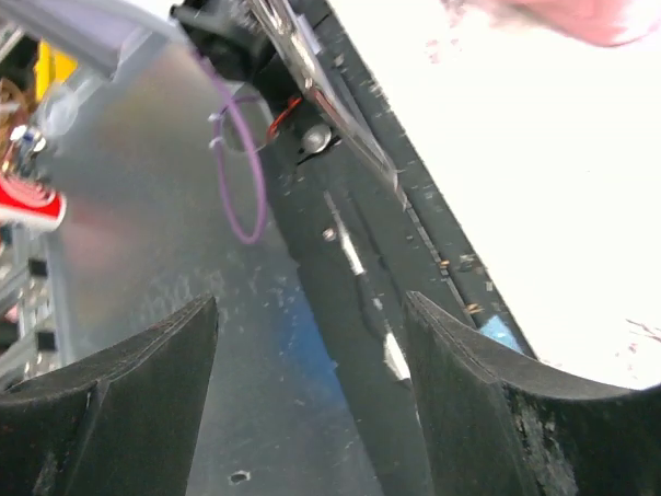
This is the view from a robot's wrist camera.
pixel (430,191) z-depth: 37.9 centimetres
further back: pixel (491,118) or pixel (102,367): pixel (491,118)
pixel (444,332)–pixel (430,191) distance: 29.2 centimetres
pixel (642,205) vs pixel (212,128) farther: pixel (212,128)
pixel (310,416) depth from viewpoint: 38.1 centimetres
